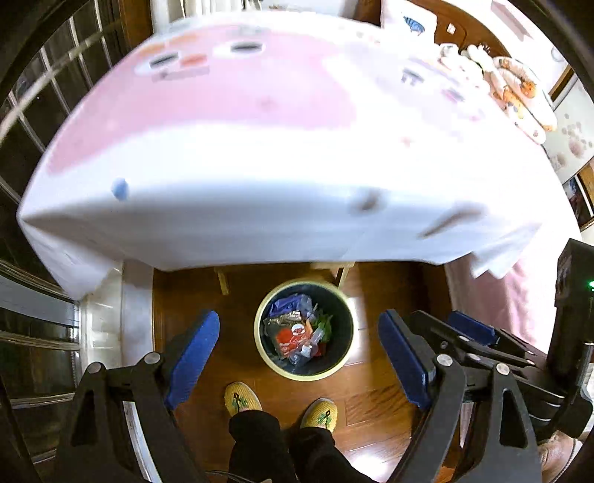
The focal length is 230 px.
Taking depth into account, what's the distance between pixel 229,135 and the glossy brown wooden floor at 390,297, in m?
0.828 m
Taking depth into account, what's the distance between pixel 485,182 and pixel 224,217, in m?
0.242 m
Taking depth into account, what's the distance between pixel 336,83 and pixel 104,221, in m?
0.232 m
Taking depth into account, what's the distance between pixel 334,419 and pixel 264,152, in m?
0.774 m
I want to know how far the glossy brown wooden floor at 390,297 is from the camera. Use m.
0.810 m
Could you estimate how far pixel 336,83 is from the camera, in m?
0.177 m
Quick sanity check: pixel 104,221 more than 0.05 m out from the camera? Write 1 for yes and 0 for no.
1
